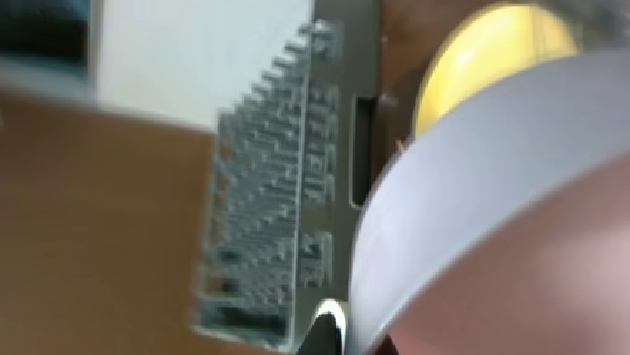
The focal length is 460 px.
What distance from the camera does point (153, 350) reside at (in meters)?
1.037

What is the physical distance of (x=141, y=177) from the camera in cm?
111.5

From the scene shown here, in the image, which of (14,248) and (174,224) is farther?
(174,224)

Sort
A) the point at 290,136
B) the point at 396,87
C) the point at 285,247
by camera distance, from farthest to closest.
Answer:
the point at 290,136 → the point at 285,247 → the point at 396,87

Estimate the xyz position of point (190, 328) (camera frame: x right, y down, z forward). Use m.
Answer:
(-0.286, 0.349, 1.079)

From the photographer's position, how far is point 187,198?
115.0 cm

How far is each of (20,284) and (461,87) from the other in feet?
3.122

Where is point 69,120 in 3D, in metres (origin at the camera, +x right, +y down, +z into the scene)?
(-0.553, -0.128, 1.074)

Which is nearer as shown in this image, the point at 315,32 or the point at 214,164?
the point at 315,32

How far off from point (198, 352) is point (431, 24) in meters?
0.891

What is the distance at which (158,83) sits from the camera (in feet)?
3.183

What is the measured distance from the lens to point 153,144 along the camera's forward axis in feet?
3.751

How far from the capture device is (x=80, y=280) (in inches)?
39.81

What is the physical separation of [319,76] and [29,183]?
2.488 ft

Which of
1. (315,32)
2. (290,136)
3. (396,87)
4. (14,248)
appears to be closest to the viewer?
(396,87)

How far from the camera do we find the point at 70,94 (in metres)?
1.060

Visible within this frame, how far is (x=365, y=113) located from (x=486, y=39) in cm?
21.0

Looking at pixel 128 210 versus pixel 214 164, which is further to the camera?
pixel 128 210

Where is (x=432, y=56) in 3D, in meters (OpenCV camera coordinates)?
(0.131, -0.134, 0.507)

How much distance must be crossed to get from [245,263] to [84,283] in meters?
0.377

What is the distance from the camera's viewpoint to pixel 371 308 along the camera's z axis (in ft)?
0.255

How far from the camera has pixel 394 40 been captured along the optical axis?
588mm

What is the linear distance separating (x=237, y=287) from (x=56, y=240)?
411mm
